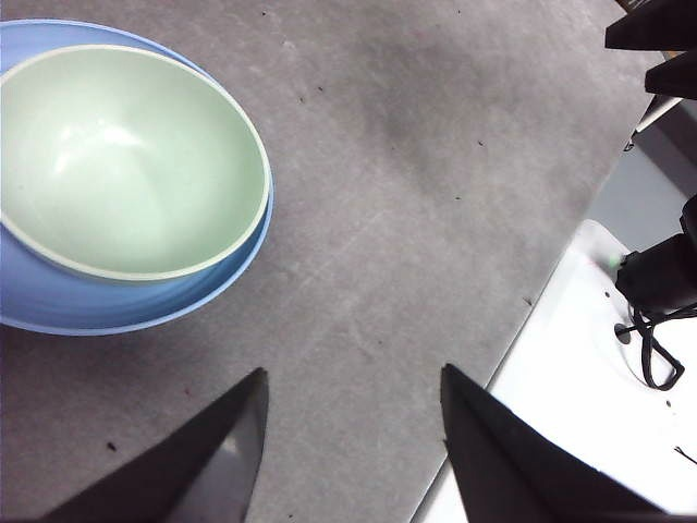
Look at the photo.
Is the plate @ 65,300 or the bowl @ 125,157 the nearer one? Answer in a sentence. Checking the plate @ 65,300 against the bowl @ 125,157, the one with less depth is the plate.
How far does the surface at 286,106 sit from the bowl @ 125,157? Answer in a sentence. The actual distance between the bowl @ 125,157 and the surface at 286,106 is close to 135 mm.
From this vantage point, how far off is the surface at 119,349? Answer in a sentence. The estimated depth of the surface at 119,349 from the camera is 264 mm.
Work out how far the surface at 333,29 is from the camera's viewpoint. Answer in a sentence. Seen from the camera, the surface at 333,29 lies at a depth of 446 mm.
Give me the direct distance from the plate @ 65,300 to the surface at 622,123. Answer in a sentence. The actual distance between the plate @ 65,300 and the surface at 622,123 is close to 637 mm.
